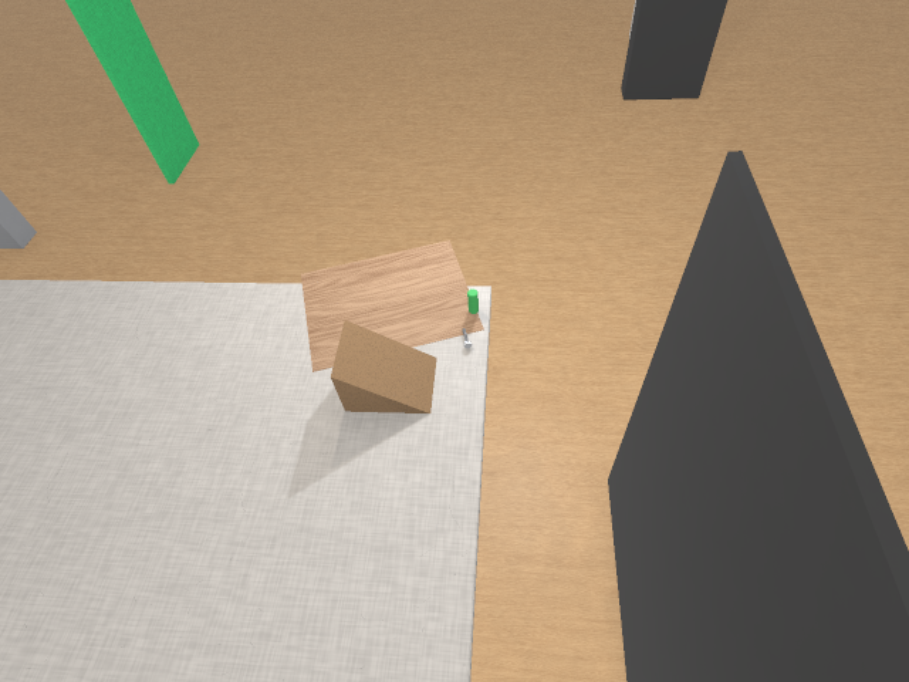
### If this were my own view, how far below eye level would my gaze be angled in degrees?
52

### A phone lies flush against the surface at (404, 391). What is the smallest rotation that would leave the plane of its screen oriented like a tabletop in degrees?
35

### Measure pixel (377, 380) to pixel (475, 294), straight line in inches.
10

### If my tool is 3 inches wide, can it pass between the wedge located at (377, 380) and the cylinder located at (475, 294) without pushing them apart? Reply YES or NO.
YES

